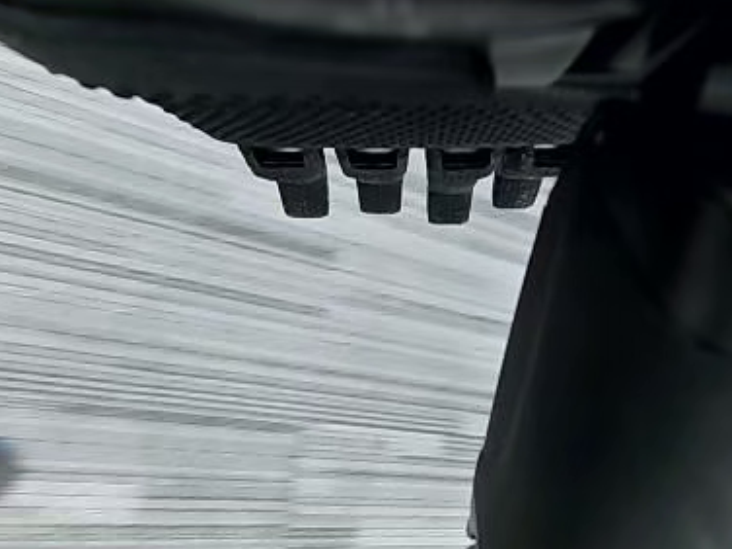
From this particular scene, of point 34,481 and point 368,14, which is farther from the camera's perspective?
point 34,481

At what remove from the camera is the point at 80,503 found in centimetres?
54.3

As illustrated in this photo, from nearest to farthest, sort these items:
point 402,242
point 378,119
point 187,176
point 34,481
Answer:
point 378,119
point 34,481
point 187,176
point 402,242

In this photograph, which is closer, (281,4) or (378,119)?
(281,4)

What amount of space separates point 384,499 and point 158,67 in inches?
27.41

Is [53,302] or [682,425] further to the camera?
[53,302]

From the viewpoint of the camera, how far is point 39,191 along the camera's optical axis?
562mm

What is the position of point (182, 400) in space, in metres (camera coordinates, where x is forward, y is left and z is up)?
(0.594, 0.184, -0.127)

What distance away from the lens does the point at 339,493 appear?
0.662 meters

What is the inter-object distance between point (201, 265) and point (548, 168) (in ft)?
1.810

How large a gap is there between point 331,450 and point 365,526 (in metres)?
0.102

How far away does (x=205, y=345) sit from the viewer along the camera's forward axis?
0.612 metres

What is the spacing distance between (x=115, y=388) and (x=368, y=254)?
31.3cm

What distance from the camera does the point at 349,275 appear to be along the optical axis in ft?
2.290

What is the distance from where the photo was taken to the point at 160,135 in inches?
24.31

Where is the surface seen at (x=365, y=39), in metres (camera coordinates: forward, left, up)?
(0.047, 0.000, 0.018)

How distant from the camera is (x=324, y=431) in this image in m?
0.661

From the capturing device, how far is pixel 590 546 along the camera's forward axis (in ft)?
0.168

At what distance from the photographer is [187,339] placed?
0.603 m

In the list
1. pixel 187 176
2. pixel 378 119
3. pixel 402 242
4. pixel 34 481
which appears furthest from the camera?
pixel 402 242

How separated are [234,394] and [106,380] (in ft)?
0.402

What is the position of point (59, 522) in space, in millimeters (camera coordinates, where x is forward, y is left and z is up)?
(533, 275, -224)

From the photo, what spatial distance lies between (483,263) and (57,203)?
1.657ft
